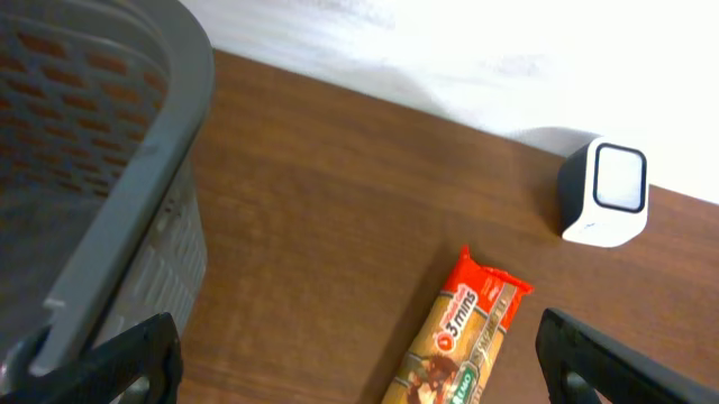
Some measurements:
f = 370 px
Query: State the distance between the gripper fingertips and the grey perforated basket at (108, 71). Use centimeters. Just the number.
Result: 23.7
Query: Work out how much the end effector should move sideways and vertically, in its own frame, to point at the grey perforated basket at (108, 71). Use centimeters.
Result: left by 15.9, up by 4.7
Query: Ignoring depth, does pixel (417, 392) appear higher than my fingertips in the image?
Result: no
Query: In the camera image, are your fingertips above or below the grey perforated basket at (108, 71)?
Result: below
